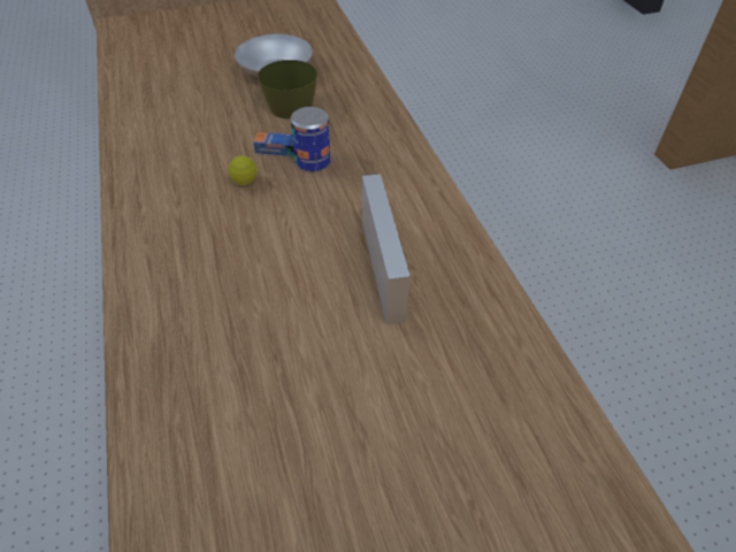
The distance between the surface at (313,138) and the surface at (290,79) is 31 centimetres.
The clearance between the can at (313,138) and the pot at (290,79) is 11 centimetres.
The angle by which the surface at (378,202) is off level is 0 deg.
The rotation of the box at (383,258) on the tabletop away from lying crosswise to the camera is 80 deg.
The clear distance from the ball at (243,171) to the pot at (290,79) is 19 centimetres.
